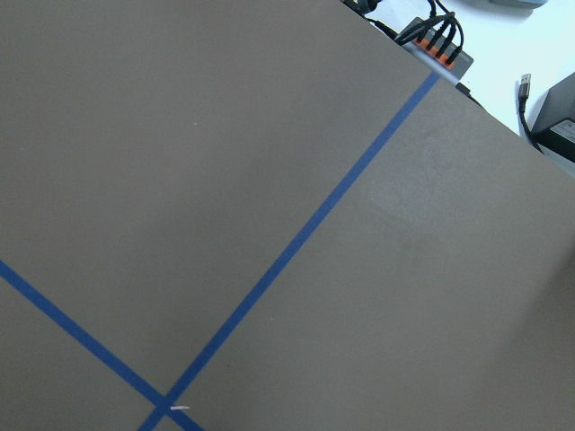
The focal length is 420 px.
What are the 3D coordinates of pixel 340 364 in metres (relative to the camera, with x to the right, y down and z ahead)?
(0.046, 0.132, 0.365)

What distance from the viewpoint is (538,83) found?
532mm

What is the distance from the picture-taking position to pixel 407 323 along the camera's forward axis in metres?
0.376

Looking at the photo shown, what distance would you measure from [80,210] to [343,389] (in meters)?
0.280

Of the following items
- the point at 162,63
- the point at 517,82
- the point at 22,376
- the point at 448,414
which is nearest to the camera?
the point at 22,376

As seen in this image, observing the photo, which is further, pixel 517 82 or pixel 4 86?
pixel 517 82

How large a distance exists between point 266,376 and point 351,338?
8.2 centimetres

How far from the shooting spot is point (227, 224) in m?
0.378

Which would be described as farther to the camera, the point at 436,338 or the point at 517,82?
the point at 517,82

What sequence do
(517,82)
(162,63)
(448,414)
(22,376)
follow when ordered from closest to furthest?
1. (22,376)
2. (448,414)
3. (162,63)
4. (517,82)

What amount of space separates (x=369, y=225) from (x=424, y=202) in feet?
0.192

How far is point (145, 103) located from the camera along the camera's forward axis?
1.280 feet

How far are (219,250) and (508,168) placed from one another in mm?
291

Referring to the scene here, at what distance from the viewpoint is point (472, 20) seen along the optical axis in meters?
0.536

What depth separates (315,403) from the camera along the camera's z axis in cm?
35.8

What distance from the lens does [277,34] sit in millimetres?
413

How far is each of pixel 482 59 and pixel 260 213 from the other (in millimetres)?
369

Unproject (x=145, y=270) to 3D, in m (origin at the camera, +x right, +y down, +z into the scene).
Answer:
(-0.126, 0.050, 0.365)

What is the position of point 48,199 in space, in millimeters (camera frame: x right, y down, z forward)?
(-213, -13, 369)

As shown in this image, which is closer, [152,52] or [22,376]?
[22,376]

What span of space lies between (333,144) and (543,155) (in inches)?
8.31

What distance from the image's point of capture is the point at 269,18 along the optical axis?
41.5cm

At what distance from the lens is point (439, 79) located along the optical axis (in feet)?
1.372
